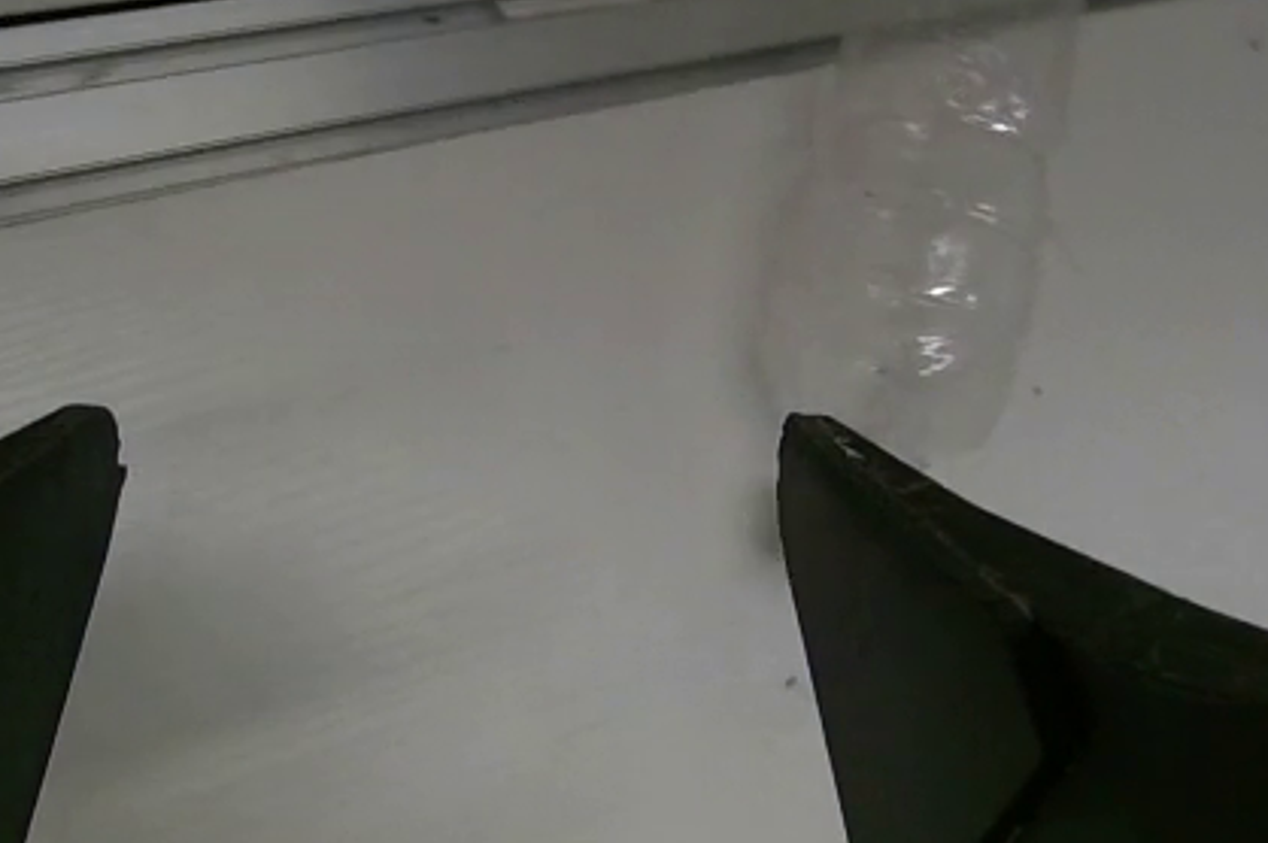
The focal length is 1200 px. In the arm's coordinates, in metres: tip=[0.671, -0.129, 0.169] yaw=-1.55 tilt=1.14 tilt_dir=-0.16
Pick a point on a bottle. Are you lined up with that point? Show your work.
Bottle: at (914, 216)
Where the gripper would land if it went straight down: (244, 499)
Gap right in the image ≈ 0.200 m
Gap up in the image ≈ 0.090 m
Image right, in the arm's axes = (cos(yaw), sin(yaw)) = (cos(-1.55), sin(-1.55)) = (0.021, -1.000)
Image up, in the arm's axes = (-sin(yaw), cos(yaw)) = (1.000, 0.021)
Move = gap right × image right + gap up × image up = 0.200 × (0.021, -1.000) + 0.090 × (1.000, 0.021) = (0.094, -0.198) m
Target = tip + move = (0.671, -0.129) + (0.094, -0.198) = (0.765, -0.327) m
Distance to move = √(0.094² + (-0.198)²) = 0.219 m
Lined up (within 0.02 m)? 0.219 ≥ 0.02, so no
